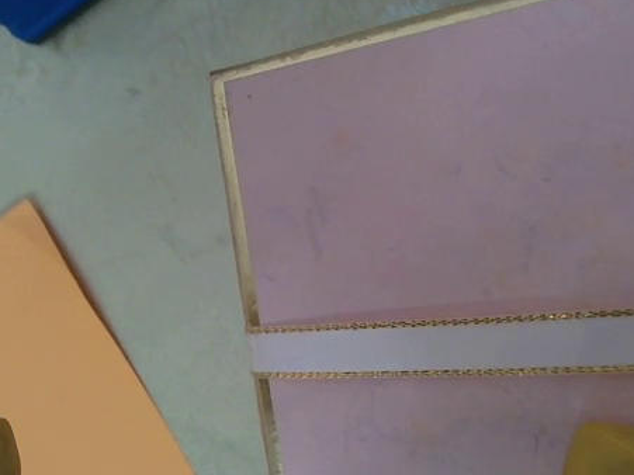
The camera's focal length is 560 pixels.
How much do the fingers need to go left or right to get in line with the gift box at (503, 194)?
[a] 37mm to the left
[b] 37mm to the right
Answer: b
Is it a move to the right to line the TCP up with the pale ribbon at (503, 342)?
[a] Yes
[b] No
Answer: a
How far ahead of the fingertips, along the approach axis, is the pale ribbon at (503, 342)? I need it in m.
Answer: 0.012m
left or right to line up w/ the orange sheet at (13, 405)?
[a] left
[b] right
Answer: a
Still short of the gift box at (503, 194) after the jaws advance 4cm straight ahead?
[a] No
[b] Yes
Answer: a
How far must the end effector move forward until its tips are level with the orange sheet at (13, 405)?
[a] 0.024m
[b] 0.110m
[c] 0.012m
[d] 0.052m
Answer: b
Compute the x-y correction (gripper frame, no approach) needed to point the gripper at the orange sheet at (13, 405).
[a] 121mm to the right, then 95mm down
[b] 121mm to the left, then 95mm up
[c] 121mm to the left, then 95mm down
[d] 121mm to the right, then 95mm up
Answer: c
